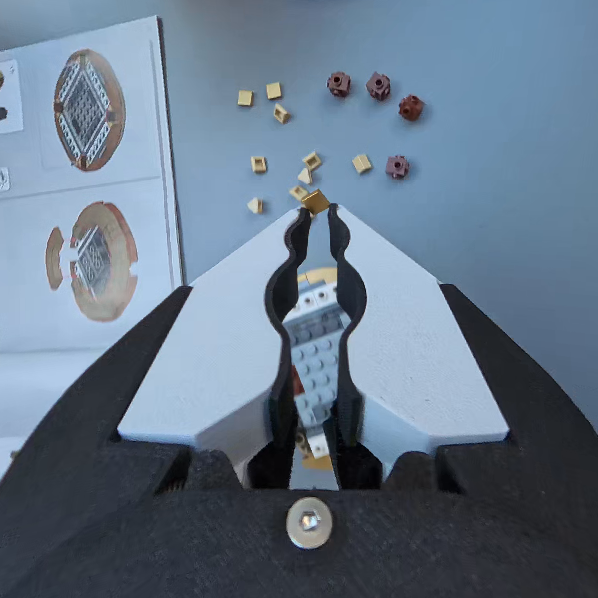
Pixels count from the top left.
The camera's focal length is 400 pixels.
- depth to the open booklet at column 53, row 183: 256 mm
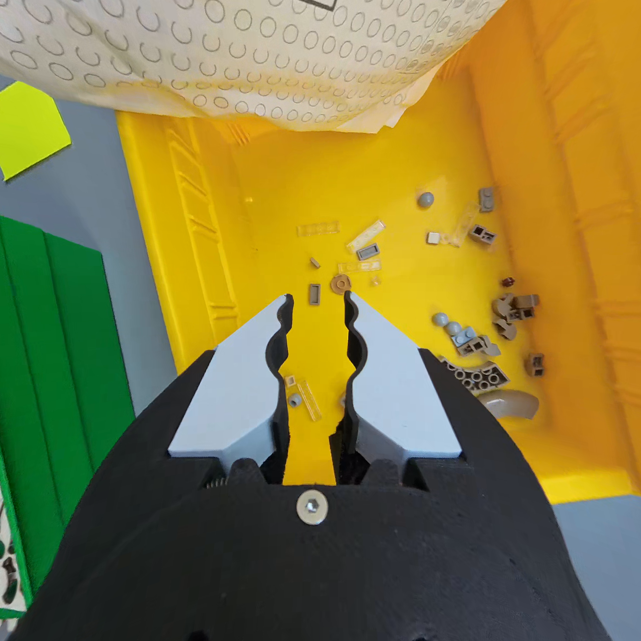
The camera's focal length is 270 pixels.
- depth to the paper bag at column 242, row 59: 99 mm
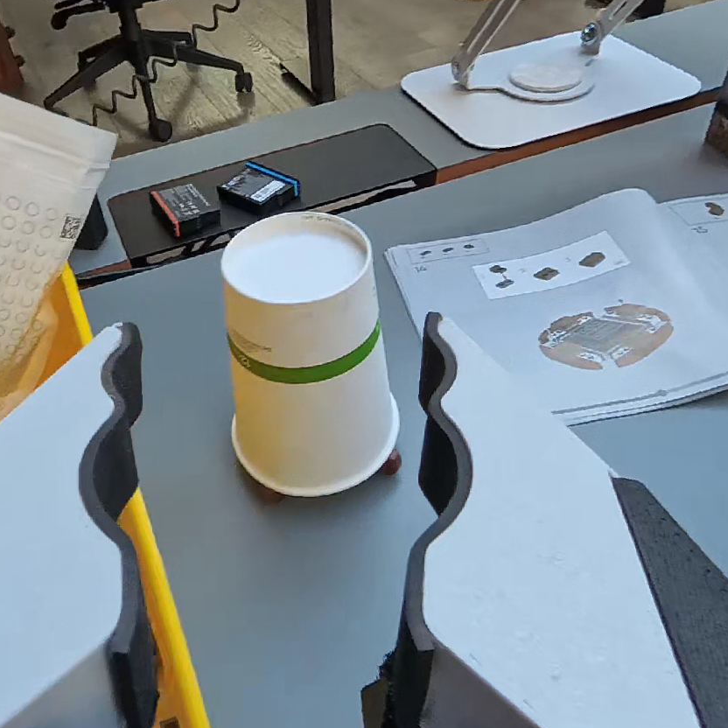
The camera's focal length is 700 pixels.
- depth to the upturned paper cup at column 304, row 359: 288 mm
